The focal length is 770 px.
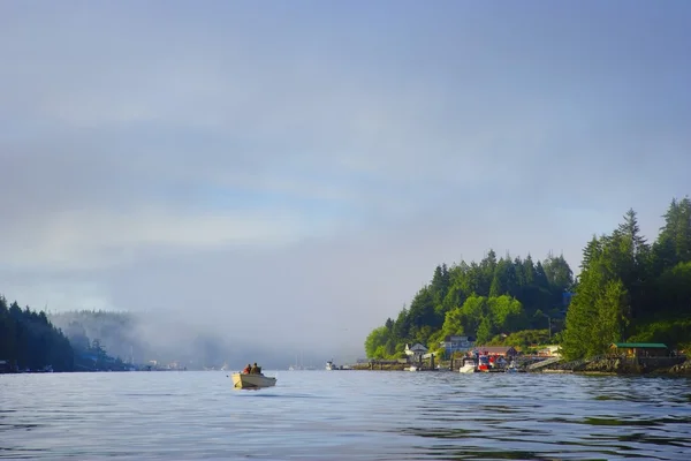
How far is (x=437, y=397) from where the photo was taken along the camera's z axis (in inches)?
3019

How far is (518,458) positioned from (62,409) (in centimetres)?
4308

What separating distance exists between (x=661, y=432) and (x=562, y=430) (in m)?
4.47

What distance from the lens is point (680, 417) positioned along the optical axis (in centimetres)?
4403

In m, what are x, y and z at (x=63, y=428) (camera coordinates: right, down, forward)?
(-15.13, 10.61, 41.44)

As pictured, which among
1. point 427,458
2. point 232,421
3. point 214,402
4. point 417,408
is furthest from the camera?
point 214,402

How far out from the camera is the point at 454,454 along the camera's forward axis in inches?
1112

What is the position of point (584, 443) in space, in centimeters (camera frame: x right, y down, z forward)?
(981, 872, 3166)

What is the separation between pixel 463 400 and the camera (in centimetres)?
6825

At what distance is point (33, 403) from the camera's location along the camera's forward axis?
68188 mm

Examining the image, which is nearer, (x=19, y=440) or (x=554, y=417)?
(x=19, y=440)

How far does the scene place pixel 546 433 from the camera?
1404 inches

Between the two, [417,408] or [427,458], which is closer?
[427,458]

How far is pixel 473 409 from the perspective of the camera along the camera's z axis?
2159 inches

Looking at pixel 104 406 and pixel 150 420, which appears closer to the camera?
pixel 150 420

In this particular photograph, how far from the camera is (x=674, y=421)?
1642 inches

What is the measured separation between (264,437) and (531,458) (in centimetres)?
1323

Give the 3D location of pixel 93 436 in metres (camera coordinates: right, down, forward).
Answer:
(-11.97, 9.78, 36.69)

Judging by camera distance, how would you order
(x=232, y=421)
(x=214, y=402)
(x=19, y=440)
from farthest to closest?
(x=214, y=402) > (x=232, y=421) > (x=19, y=440)

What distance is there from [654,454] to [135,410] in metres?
40.2

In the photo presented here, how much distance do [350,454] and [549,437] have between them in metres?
10.6

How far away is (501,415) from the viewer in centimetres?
4819

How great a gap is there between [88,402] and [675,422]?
51595 millimetres
